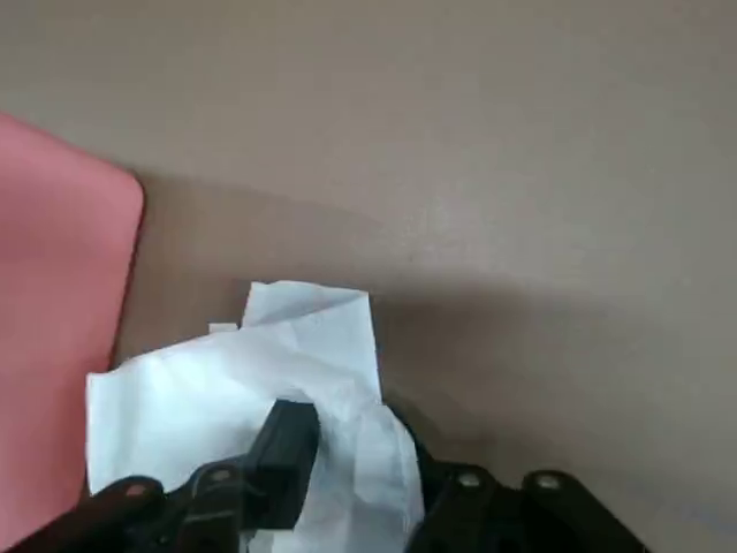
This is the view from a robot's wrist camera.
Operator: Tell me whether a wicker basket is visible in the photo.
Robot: No, there is no wicker basket in view.
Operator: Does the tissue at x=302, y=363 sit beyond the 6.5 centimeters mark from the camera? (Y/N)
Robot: Y
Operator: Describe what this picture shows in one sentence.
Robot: A black gripper holds a crumpled white tissue or paper-like sheet above a plain beige-brown surface, with a smooth pink object with a rounded corner at the left.
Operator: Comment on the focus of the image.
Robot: Somewhat soft and slightly blurry.
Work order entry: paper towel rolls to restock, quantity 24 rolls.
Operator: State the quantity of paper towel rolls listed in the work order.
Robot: 24 rolls
